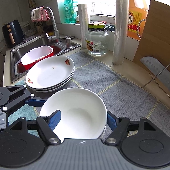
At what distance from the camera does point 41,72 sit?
0.350m

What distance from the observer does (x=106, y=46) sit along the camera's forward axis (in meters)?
0.402

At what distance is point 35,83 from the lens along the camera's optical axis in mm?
309

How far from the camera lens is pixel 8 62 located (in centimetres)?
53.9

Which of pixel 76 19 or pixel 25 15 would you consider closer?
pixel 76 19

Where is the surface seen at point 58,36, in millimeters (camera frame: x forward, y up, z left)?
(591, 333, 179)

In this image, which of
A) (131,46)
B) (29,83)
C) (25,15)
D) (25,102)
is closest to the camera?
(25,102)

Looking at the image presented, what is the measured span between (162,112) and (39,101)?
0.319m

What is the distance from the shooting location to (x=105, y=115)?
0.122m

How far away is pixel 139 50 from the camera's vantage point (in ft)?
0.877

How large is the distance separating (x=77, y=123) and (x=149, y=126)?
111mm

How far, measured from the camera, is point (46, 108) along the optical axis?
0.478ft

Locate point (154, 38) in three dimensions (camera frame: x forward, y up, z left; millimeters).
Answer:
(214, 142, -209)

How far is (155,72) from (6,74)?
69.2cm

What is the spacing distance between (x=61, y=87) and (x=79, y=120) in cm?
17.2

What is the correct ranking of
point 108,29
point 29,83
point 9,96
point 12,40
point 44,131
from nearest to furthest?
1. point 44,131
2. point 9,96
3. point 29,83
4. point 108,29
5. point 12,40

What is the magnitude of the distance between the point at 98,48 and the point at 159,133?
396 mm

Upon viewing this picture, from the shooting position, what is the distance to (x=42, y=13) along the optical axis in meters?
0.475

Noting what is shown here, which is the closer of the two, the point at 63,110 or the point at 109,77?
the point at 63,110

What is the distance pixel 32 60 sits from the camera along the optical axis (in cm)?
58.1

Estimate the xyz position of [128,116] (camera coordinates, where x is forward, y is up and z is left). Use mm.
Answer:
(224, -80, -112)

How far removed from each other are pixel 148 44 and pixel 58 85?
0.993 feet

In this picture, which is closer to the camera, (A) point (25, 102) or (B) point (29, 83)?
(A) point (25, 102)
